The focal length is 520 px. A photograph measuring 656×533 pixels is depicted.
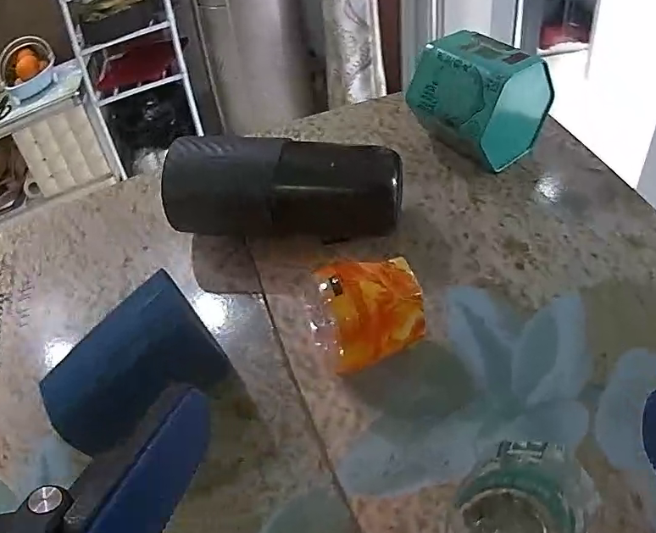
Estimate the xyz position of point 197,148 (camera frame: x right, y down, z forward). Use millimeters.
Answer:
(-99, -85, 371)

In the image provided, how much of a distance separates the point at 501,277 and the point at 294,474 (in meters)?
0.196

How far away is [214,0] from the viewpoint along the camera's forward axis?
138.5 centimetres

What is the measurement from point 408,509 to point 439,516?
17 millimetres

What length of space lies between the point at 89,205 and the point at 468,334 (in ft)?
1.238

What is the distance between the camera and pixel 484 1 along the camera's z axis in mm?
1523

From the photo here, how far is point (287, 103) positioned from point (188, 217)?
4.543 ft

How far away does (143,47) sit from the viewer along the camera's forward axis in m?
1.609

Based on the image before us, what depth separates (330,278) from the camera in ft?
0.951

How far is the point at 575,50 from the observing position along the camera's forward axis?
1733 millimetres

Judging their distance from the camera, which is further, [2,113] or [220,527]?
[2,113]

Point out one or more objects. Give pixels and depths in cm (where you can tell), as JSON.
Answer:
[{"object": "teal hexagonal tin", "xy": [484, 97], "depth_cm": 37.3}, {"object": "blue cup", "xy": [132, 359], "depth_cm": 27.8}, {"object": "orange cup", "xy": [374, 314], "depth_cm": 28.2}, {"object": "black cylinder", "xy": [285, 190], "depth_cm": 35.6}, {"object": "tabletop", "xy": [530, 236], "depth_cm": 37.6}, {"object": "clear glass cup", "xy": [518, 520]}]

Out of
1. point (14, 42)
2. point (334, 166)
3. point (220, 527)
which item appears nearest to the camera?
point (220, 527)

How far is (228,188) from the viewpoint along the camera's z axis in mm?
361

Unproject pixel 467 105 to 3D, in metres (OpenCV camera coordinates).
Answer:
(0.107, -0.127, 0.385)

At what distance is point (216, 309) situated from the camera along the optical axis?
37.2cm

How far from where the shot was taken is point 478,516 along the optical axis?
24.9 cm

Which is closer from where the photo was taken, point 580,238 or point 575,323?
point 575,323
